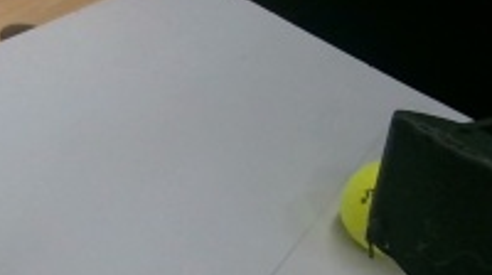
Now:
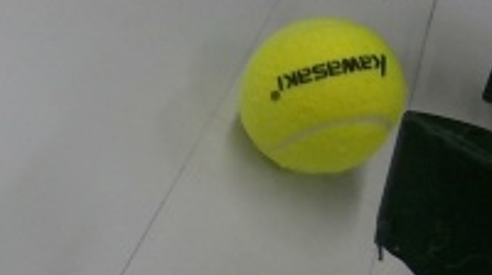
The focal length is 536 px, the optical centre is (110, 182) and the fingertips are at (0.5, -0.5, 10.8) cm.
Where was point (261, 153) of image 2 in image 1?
[353, 239]
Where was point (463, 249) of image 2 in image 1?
[451, 246]
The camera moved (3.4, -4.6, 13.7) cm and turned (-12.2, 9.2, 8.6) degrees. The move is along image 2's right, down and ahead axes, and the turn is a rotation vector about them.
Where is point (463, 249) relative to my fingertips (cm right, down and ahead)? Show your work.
Same point in image 1: (451, 246)
Lens distortion: small
Without the rotation = (451, 246) rotated by (12.2, -9.2, -8.6) degrees = (339, 89)
Disparity in y = 89 - 249 = -160 px
Pixels from centre = 89 - 182 = -93 px
Depth = (focal length * move down - pixels from centre * move ahead) / disparity = (536 * (-4.6) - (-93) * 13.7) / (-160) = (-2465.6 - (-1274.1)) / (-160) = -1191.5 / (-160) = 7.4 cm
Right of the camera = (x - centre x) * depth / focal length = (463 - 110) * 7.4 / 536 = 4.9 cm
Down from the camera = (y - centre y) * depth / focal length = (249 - 182) * 7.4 / 536 = 0.9 cm
From the fingertips = (right, down, depth) - fingertips = (4.9, 0.9, 7.4) - (0.5, -0.5, 10.8) = (4.4, 1.4, -3.4) cm
Would the fingertips close on that exact spot? maybe
